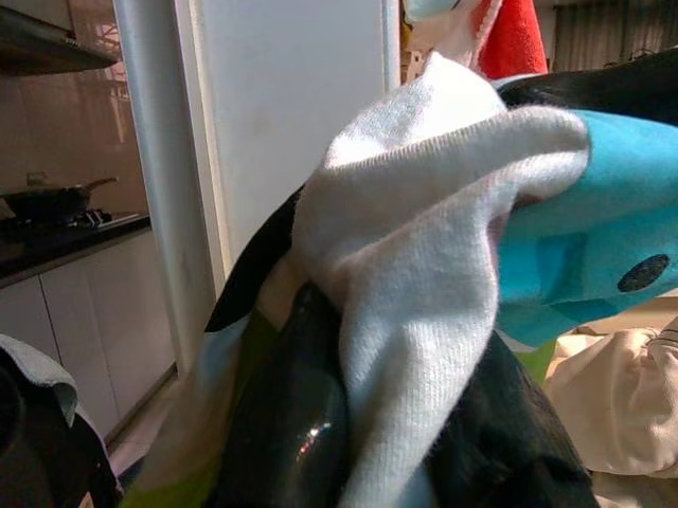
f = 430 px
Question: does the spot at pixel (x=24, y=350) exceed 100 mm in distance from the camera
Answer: yes

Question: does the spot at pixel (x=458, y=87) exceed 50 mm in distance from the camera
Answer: yes

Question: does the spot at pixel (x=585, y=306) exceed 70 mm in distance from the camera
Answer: yes

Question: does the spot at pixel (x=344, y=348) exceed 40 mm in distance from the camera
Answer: yes

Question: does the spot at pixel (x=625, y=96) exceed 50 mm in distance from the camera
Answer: yes

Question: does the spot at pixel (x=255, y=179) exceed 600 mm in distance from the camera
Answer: no

